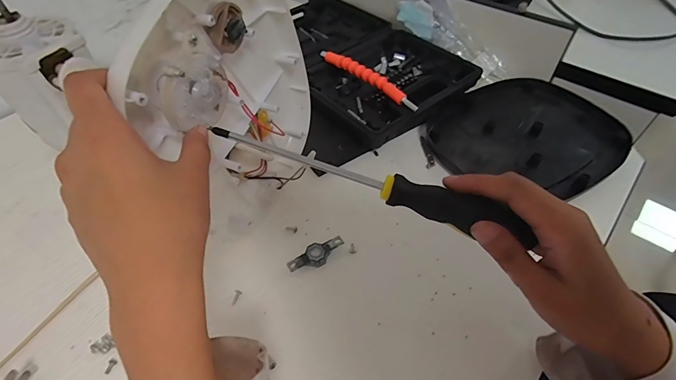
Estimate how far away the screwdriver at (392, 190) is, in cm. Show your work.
Edges: (218, 135), (514, 213)
Actual span across the view ≈ 20.8 cm
Apparent span = √((514 - 218)² + (213 - 135)²) = 306 px
Focal length ≈ 360 px
Distance = focal length × actual span / apparent span = 360 × 20.8 / 306 = 24.5 cm
